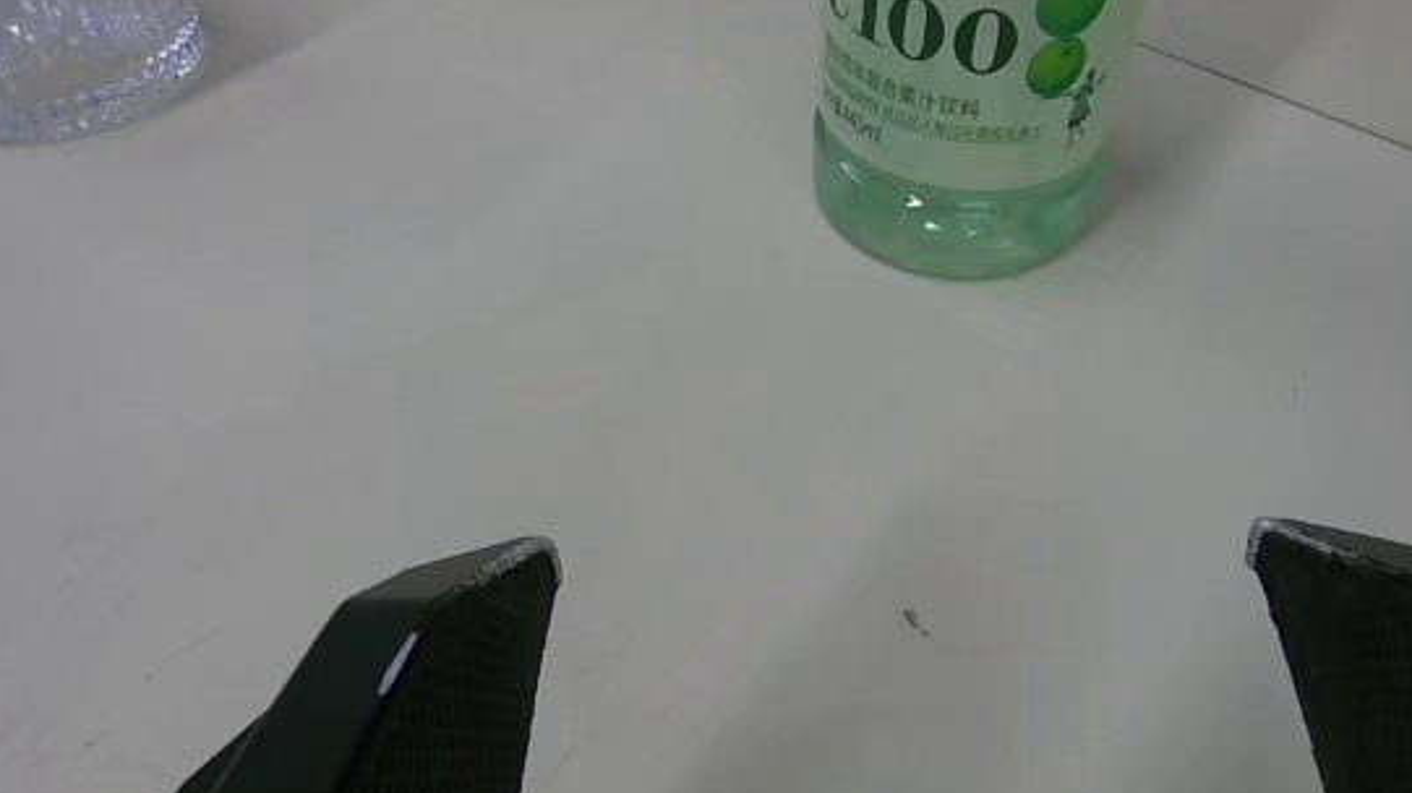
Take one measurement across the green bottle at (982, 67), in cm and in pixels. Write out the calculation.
Real span ≈ 5.8 cm
Opposite edges: (822, 57), (1124, 77)
Span in pixels = √((1124 − 822)² + (77 − 57)²) = 303 px
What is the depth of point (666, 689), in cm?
15.3
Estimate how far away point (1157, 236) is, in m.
0.222
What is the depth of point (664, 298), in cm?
20.6
